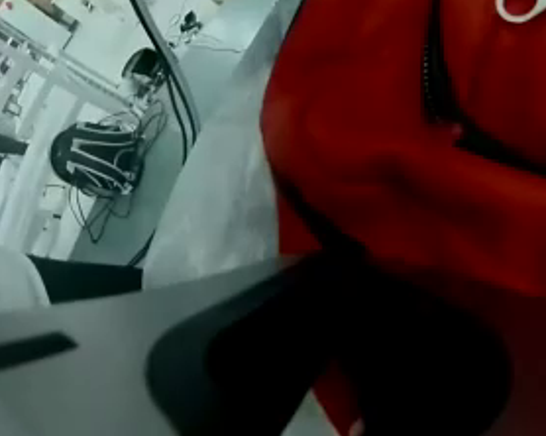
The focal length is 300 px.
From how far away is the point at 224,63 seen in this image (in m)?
1.341

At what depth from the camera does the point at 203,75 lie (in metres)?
1.428

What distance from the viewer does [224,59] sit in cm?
134.9

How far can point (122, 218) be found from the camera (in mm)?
1484

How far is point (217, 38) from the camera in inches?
57.31

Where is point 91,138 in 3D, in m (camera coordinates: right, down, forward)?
(-0.941, -0.340, 1.436)

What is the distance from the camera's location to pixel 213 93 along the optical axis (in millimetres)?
1335

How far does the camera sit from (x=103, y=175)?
1.453 m

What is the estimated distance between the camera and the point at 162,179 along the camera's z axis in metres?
1.383

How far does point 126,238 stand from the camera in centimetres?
143.5
